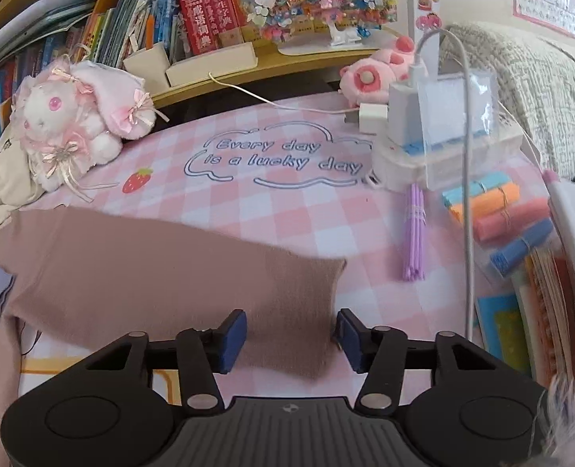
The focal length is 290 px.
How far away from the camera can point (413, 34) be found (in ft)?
0.918

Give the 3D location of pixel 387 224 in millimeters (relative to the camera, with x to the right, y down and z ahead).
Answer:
(72, -7, 204)

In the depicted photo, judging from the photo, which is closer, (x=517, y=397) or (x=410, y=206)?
(x=517, y=397)

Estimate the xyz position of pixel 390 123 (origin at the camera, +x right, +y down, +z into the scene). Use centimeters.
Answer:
(7.9, -8.5, 20.7)

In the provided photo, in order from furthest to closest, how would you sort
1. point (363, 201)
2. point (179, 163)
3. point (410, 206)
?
1. point (179, 163)
2. point (363, 201)
3. point (410, 206)

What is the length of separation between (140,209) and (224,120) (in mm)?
157

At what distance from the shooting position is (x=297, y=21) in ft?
1.074

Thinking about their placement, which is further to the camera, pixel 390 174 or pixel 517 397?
pixel 390 174

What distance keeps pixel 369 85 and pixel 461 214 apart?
17.0cm

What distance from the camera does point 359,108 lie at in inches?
10.53

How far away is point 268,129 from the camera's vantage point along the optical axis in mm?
312

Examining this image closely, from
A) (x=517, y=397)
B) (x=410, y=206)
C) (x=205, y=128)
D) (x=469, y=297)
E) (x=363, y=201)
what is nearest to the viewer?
(x=517, y=397)

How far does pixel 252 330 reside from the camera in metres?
0.165

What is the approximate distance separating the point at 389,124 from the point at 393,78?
0.102 metres

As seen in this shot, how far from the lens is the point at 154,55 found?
0.320m

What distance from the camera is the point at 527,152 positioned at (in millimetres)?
222

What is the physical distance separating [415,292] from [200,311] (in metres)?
0.134

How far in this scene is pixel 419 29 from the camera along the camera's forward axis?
10.87 inches

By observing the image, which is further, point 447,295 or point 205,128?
point 205,128

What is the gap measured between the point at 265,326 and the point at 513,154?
28.4 cm

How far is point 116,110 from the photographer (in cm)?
29.8

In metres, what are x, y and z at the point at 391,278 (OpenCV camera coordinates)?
(0.066, 0.028, 0.177)

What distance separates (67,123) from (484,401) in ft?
1.413
